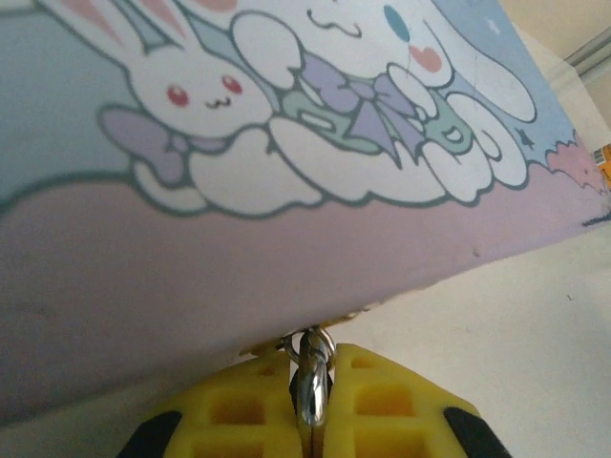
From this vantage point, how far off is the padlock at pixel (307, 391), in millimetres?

I'd say 65 millimeters.

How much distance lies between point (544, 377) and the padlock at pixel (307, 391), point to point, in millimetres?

It comes to 164 millimeters.

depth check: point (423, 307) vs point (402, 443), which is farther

That would be point (423, 307).

